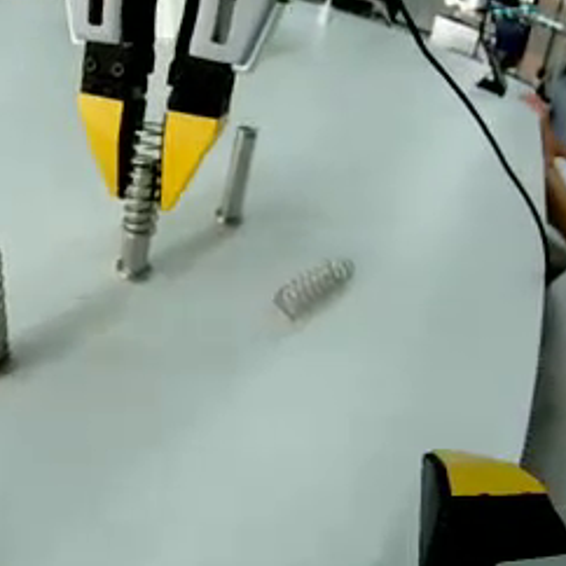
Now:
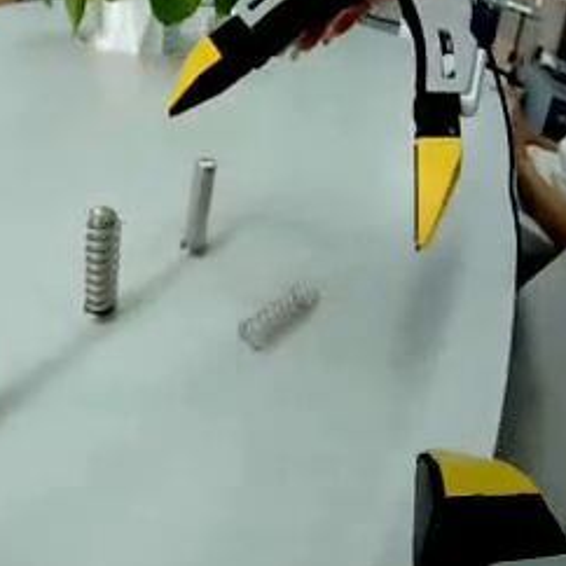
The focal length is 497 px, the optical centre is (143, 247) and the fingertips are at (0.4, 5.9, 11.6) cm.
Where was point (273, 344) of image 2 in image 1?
[306, 316]
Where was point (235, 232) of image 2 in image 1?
[271, 204]
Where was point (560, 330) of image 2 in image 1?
out of view
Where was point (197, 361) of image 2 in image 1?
[228, 328]
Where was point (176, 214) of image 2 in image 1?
[212, 183]
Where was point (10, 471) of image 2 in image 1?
[30, 430]
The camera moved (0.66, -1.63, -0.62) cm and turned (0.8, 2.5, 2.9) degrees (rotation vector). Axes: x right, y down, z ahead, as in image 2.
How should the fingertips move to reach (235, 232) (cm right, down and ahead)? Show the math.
In image 1: (271, 204)
Lens distortion: small
With the camera's turn undone = (271, 204) rotated by (-0.8, -2.5, -2.9) degrees = (246, 206)
Shift in y = 206 - 232 = -26 px
Pixels from centre = 206 - 247 = -41 px
Depth = (focal length · move down - pixels from centre · move ahead) / shift = (497 · (-1.63) - (-41) · (-0.62)) / (-26) = (-810.11 - 25.42) / (-26) = -835.53 / (-26) = 32.1 cm
Right of the camera = (x - centre x) · depth / focal length = (235 - 143) · 32.1 / 497 = 5.9 cm
Down from the camera = (y - centre y) · depth / focal length = (232 - 247) · 32.1 / 497 = -1.0 cm
From the fingertips = (right, down, depth) - fingertips = (5.9, -1.0, 32.1) - (0.4, 5.9, 11.6) = (5.5, -6.9, 20.5) cm
If I closed now, would that point be between the fingertips? no
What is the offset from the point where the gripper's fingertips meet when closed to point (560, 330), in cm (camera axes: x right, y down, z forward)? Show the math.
In image 1: out of view, so can't triangulate
Depth by eye ≈ 21.4 cm
Right of the camera ≈ 24.7 cm
Down from the camera ≈ 5.0 cm
From the fingertips = (right, down, depth) - fingertips = (24.7, 5.0, 21.4) - (0.4, 5.9, 11.6) = (24.3, -0.9, 9.8) cm
If I closed now, would that point be between the fingertips? no
